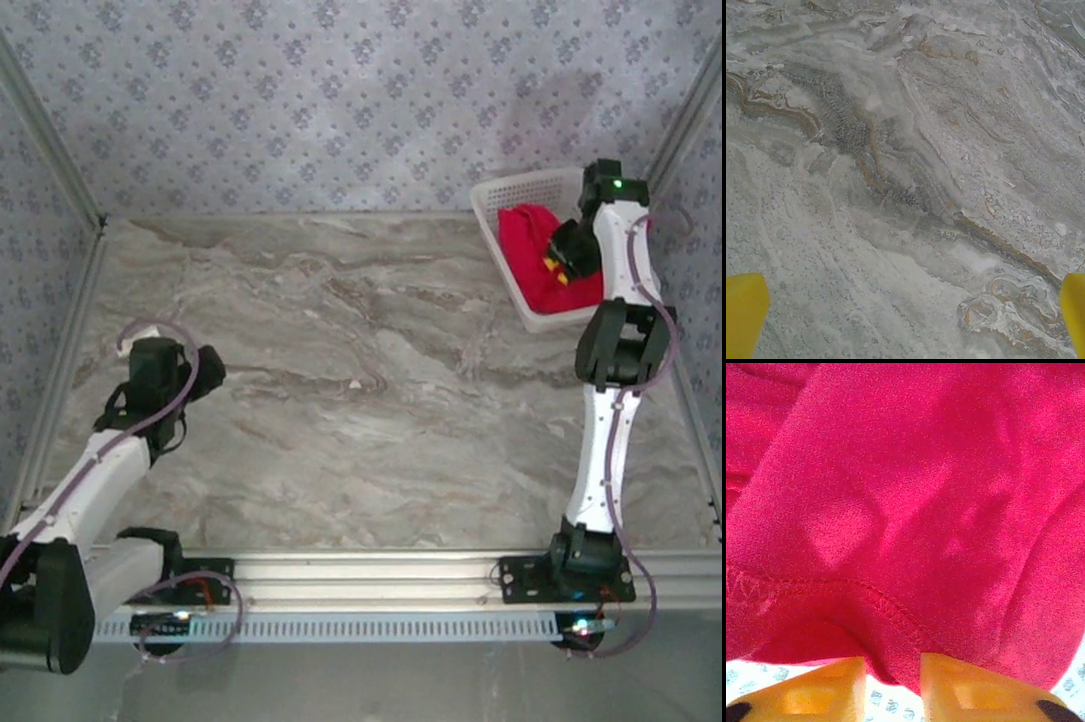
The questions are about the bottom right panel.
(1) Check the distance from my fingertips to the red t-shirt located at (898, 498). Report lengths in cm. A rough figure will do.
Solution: Roughly 5 centimetres
